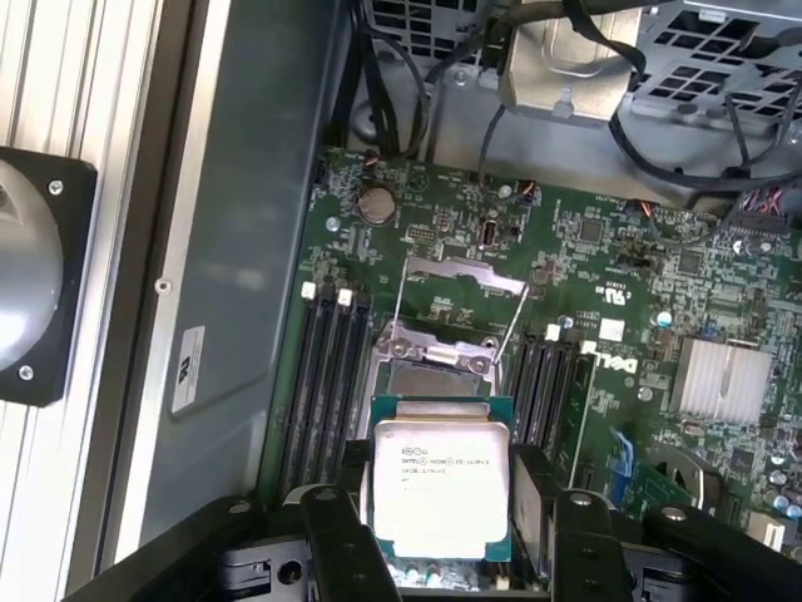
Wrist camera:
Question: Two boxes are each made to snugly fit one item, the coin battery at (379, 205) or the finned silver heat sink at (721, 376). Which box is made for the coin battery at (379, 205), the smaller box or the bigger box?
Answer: the smaller box

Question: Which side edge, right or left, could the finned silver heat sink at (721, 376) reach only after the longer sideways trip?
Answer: left

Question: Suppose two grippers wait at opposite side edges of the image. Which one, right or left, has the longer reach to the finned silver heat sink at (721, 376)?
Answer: left

